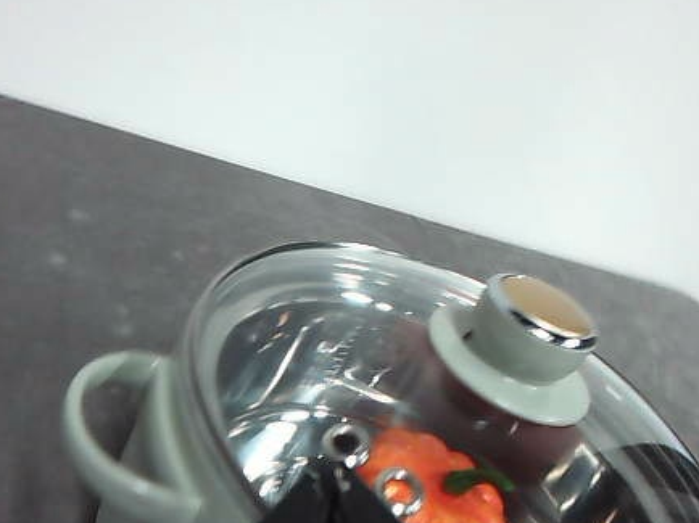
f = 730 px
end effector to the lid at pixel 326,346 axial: 226 millimeters
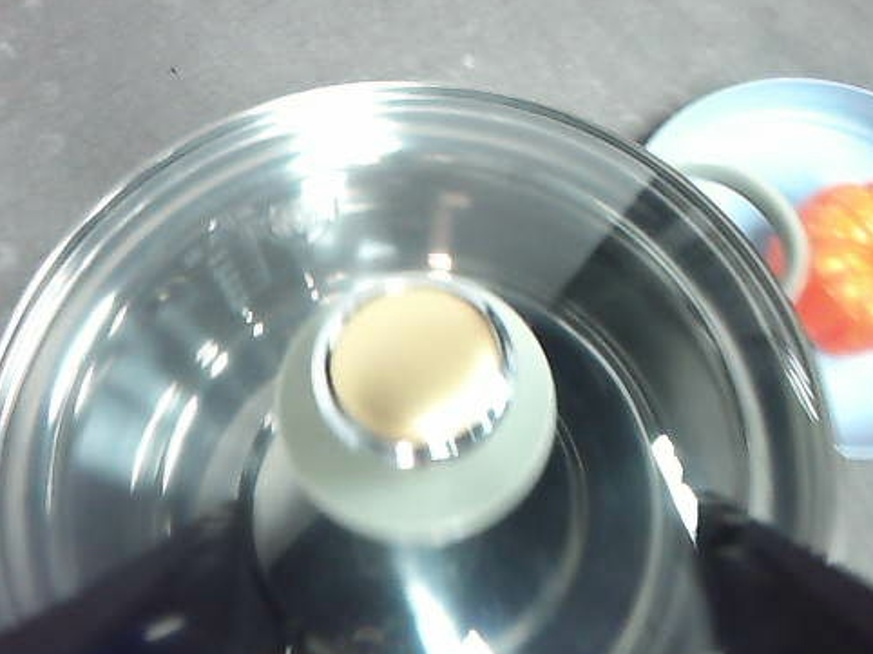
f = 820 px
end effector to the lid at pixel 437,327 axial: 62 millimeters
